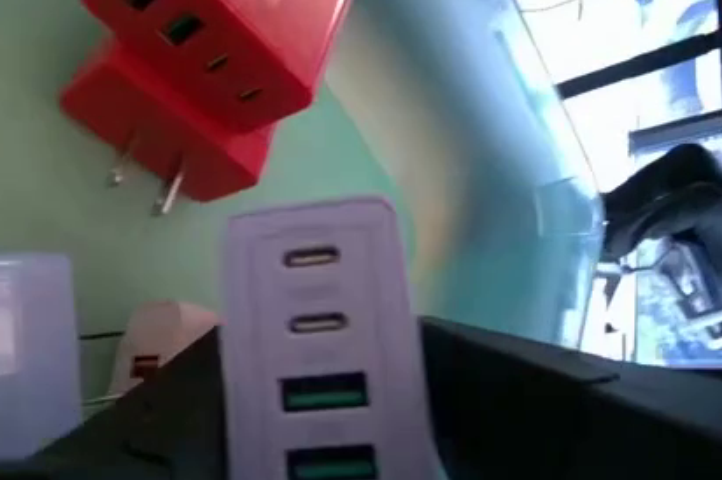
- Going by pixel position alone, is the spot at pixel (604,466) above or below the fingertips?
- Below
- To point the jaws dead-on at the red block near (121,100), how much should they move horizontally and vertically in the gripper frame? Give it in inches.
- 1.8 inches left and 1.7 inches up
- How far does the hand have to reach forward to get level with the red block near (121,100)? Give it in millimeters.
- Around 30 millimeters
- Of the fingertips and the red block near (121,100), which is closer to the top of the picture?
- The red block near (121,100)
